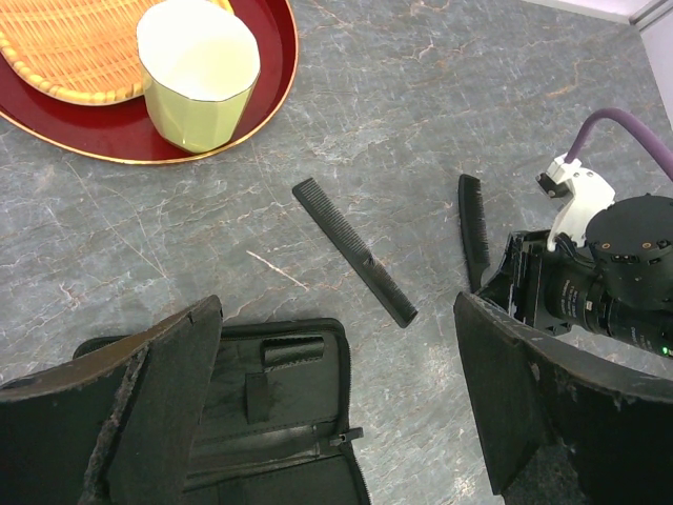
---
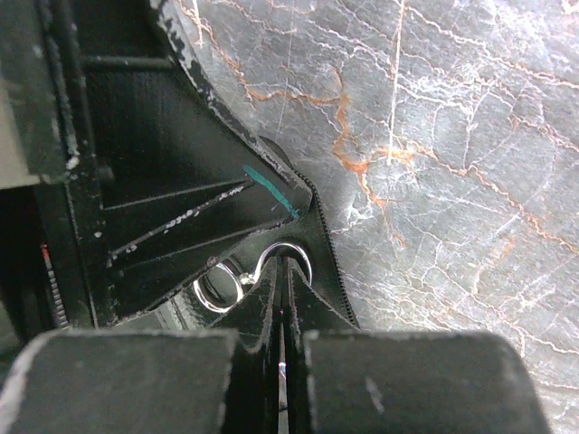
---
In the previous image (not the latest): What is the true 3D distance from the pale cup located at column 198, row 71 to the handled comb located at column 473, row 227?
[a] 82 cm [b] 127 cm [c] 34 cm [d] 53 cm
c
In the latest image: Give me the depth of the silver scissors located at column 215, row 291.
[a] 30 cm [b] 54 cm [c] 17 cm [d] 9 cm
c
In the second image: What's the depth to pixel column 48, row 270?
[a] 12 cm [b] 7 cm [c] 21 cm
b
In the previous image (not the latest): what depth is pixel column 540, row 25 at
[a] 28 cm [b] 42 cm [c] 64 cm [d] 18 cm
c
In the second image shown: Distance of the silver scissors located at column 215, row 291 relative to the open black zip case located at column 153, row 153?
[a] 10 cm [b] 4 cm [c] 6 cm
a
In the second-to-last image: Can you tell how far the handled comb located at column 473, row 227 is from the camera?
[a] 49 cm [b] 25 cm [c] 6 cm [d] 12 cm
a
